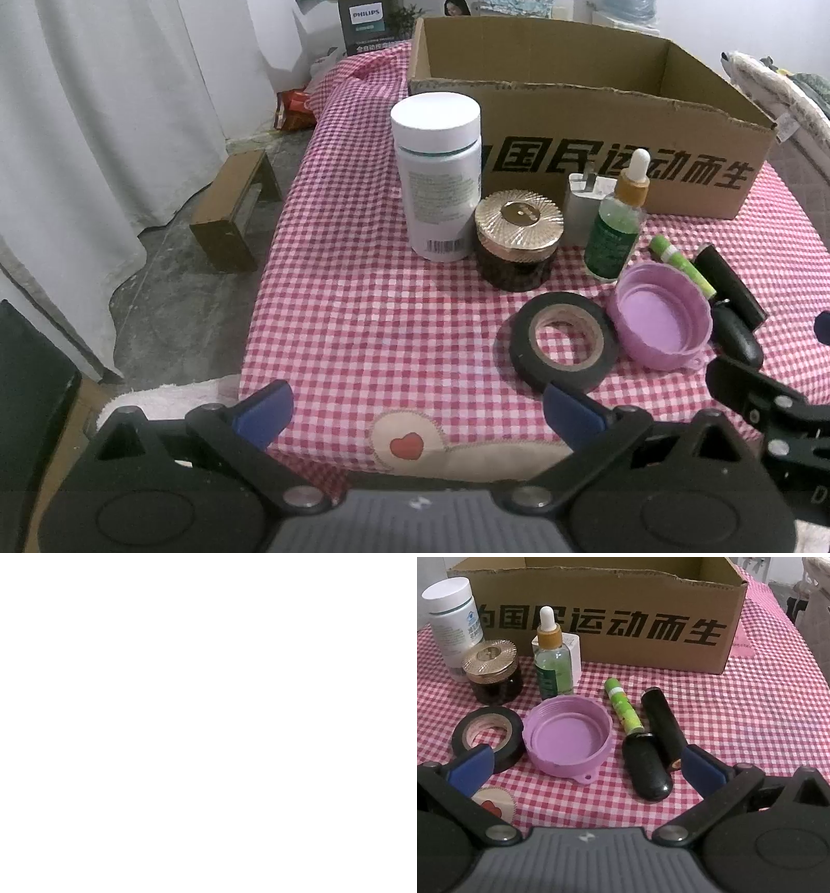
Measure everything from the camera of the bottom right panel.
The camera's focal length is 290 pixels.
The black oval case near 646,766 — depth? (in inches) approx. 8.9 inches
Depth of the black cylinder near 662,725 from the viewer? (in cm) approx. 24.8 centimeters
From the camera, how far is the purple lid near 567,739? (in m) approx. 0.252 meters
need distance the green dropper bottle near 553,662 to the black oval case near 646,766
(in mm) approx. 116 millimeters
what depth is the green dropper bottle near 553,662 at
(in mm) approx. 239 millimeters
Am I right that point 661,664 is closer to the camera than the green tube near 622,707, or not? no
